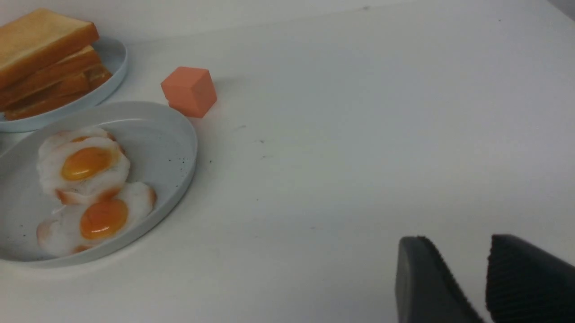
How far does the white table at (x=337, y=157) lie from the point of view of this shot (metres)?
The white table at (x=337, y=157) sits about 0.344 metres away.
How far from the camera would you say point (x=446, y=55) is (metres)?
Looks like 0.436 metres.
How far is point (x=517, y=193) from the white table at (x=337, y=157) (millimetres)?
approx 136 millimetres
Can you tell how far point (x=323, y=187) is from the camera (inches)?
That's 12.6 inches.
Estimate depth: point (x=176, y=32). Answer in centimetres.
About 54.4 centimetres from the camera.
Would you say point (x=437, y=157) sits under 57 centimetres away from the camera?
Yes
